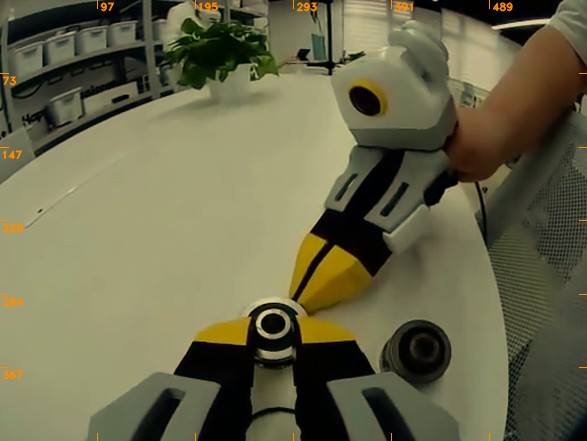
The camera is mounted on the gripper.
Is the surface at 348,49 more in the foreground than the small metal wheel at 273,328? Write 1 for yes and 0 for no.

0

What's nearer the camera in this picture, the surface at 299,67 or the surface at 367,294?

the surface at 367,294

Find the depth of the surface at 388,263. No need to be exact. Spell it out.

nineteen centimetres

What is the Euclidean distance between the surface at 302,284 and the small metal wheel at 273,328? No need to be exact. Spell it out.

three centimetres

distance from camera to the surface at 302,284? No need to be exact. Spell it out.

fifteen centimetres

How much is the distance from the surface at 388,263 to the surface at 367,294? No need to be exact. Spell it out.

four centimetres

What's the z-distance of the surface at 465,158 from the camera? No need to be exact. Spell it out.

fourteen centimetres

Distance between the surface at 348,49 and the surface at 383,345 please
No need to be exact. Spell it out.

five hundred seventy-two centimetres

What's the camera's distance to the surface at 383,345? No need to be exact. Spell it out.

thirteen centimetres

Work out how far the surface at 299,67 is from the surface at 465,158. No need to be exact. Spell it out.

one hundred ninety-three centimetres

